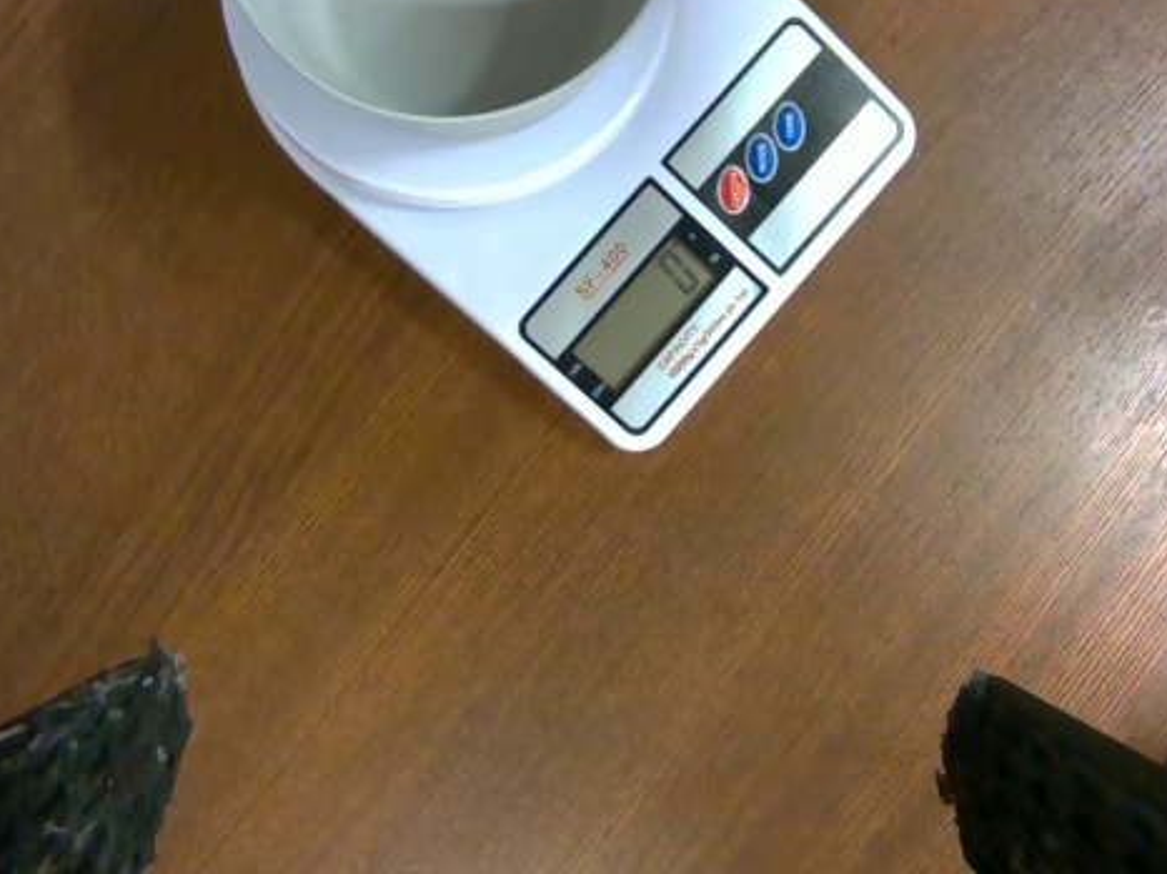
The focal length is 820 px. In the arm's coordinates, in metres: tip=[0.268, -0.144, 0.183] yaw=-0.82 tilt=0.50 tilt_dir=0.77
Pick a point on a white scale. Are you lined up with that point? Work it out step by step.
White scale: at (619, 231)
Spot straight below the gripper: (582, 542)
Error right in the picture ≈ 0.013 m
Error up in the picture ≈ 0.104 m
Picture right, in the arm's axes = (cos(yaw), sin(yaw)) = (cos(-0.82), sin(-0.82)) = (0.682, -0.731)
Picture up, in the arm's axes = (-sin(yaw), cos(yaw)) = (0.731, 0.682)
Move = error right * picture right + error up * picture up = 0.013 * (0.682, -0.731) + 0.104 * (0.731, 0.682) = (0.085, 0.061) m
Goal = tip + move = (0.268, -0.144) + (0.085, 0.061) = (0.353, -0.083) m
Length of the move = sqrt(0.085^2 + 0.061^2) = 0.105 m
Lined up (within 0.02 m)? 0.105 >= 0.02, so no
